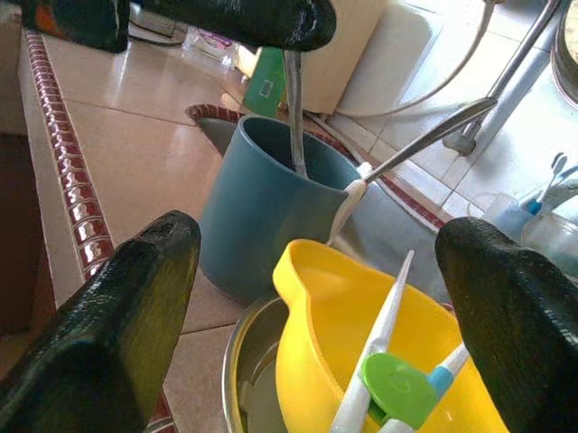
**Estimate the camera's range to point (286, 296).**
About 16.0 centimetres.

**Estimate the camera's range to point (184, 251).**
About 8.6 centimetres.

**Estimate the camera's range to point (79, 107).**
About 35.6 centimetres.

**Estimate the camera's range to point (347, 168).**
About 24.6 centimetres.

**Estimate the camera's range to point (365, 138).**
About 74.5 centimetres.

